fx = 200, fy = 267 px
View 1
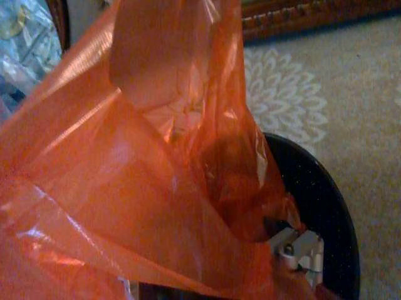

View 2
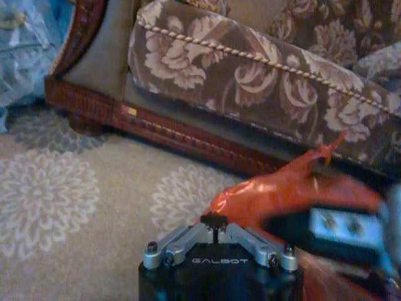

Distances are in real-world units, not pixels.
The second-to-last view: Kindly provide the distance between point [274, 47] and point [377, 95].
They're about 0.307 meters apart.

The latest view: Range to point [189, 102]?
Approximately 0.678 meters.

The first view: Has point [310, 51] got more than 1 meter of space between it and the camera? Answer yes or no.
no

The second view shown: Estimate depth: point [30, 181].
It's roughly 0.620 meters from the lens.

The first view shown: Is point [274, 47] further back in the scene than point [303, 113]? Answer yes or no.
yes

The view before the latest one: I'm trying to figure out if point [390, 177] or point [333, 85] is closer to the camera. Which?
Point [390, 177], it seems.

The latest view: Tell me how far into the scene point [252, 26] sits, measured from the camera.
Close to 1.316 meters.

